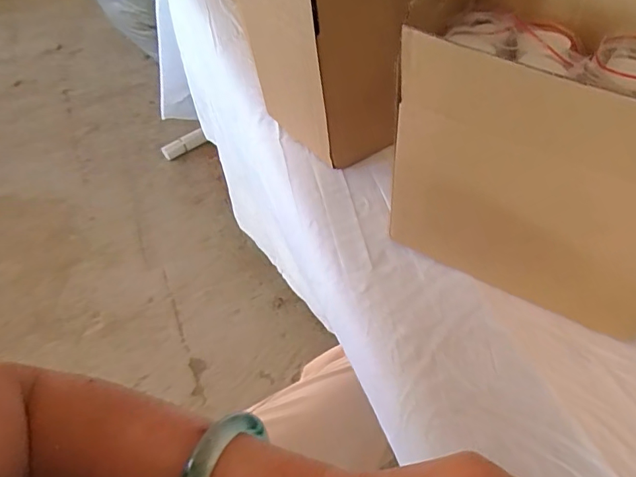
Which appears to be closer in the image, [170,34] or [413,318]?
[413,318]

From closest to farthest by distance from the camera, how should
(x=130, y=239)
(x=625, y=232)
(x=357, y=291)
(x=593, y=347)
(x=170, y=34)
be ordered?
(x=625, y=232)
(x=593, y=347)
(x=357, y=291)
(x=170, y=34)
(x=130, y=239)

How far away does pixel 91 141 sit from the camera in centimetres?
149.1

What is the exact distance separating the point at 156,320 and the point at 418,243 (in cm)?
86.5

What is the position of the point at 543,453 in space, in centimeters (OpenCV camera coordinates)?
(16.3, 15.4, 33.6)

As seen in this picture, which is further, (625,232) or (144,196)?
(144,196)

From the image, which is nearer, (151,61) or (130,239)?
(130,239)

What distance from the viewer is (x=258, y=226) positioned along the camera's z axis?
1029mm

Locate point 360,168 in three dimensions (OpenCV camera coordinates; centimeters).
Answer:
(4.9, -7.7, 53.1)

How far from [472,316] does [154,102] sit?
1394 mm

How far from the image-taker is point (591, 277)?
34.9cm

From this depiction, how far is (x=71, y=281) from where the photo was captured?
1248 mm

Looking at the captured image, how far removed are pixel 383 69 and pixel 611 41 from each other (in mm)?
192

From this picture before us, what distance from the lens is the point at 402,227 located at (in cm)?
43.5

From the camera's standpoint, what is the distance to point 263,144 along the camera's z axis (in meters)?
0.586

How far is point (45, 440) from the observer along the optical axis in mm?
285

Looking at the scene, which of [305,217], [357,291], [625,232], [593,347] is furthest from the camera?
[305,217]

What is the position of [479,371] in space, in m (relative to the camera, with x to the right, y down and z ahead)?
(0.130, 0.106, 0.376)

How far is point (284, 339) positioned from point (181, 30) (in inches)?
27.14

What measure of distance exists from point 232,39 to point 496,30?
472mm

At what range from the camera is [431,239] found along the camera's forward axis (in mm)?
426

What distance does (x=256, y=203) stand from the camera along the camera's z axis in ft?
3.184

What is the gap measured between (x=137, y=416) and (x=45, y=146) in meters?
1.454
